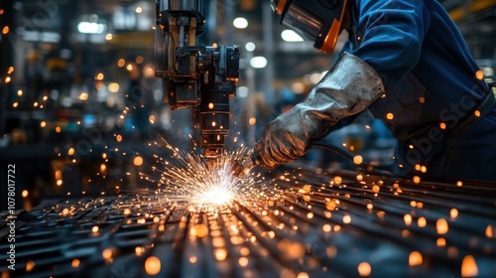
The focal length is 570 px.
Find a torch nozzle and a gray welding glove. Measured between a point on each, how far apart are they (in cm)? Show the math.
Torch nozzle: at (245, 165), depth ≈ 134.7 cm
Gray welding glove: at (320, 109), depth ≈ 119.8 cm
Difference in the image plane ≈ 20.3 cm
Depth difference = 134.7 - 119.8 = 14.9 cm
Straight-line distance = sqrt(difference in the image plane^2 + depth difference^2) = sqrt(20.3^2 + 14.9^2) = 25.2 cm
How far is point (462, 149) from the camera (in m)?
1.37
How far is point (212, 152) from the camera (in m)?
1.27
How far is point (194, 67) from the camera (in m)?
1.19
